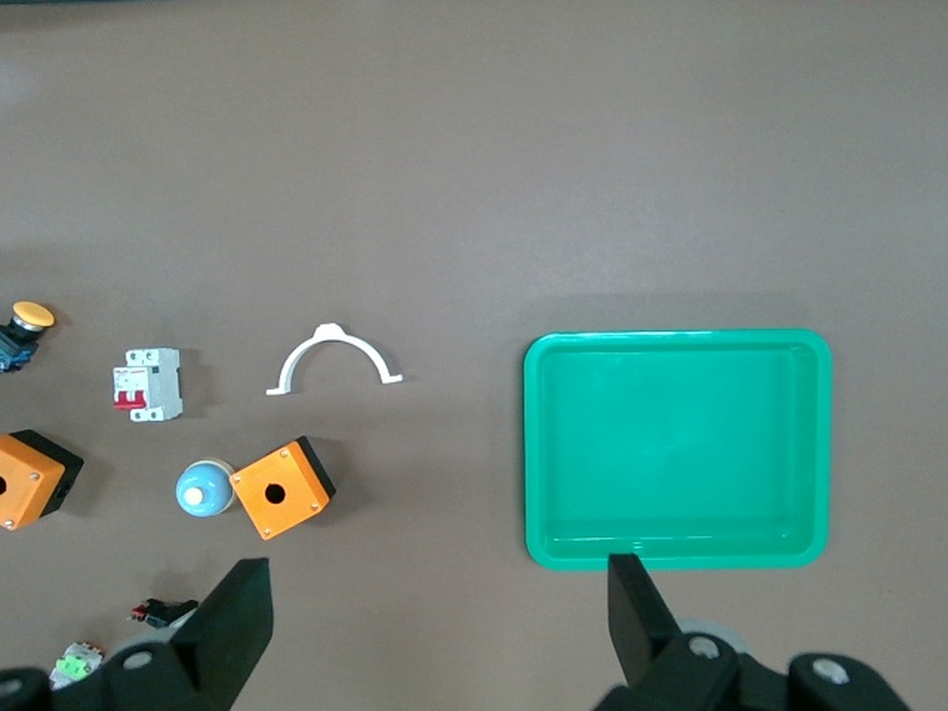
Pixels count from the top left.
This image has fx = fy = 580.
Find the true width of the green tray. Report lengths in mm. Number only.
328
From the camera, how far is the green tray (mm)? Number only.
643
